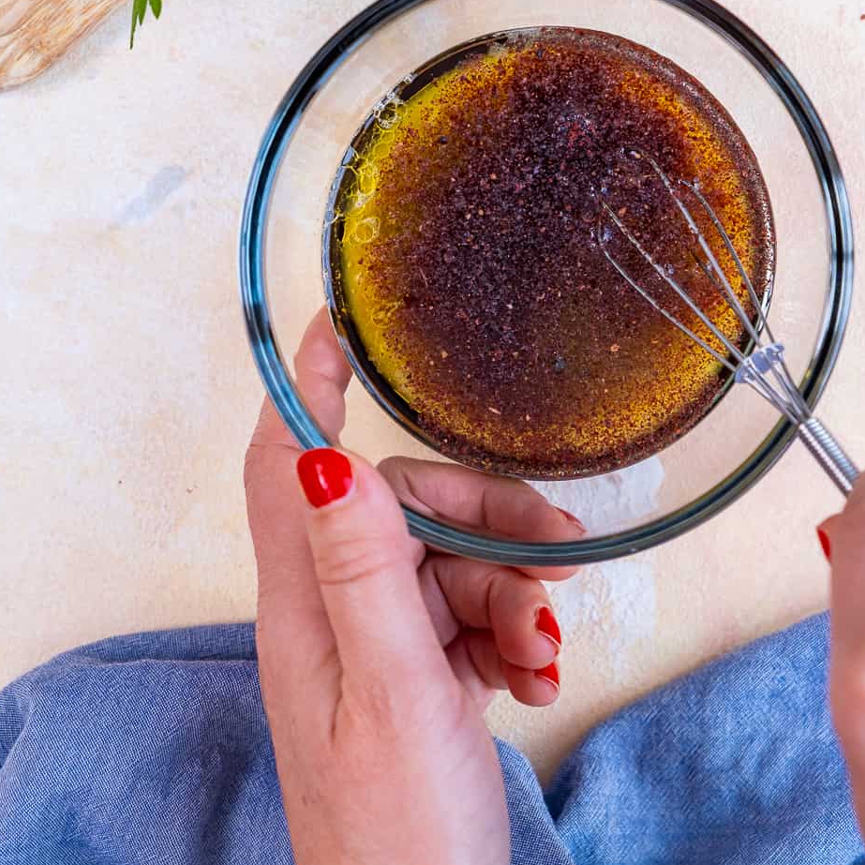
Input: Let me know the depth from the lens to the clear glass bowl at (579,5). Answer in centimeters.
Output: 42.6
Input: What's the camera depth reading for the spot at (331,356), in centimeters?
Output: 41.4
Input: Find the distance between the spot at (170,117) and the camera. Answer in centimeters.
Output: 46.1
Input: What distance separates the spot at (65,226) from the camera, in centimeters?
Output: 46.5
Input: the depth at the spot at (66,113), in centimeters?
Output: 46.3
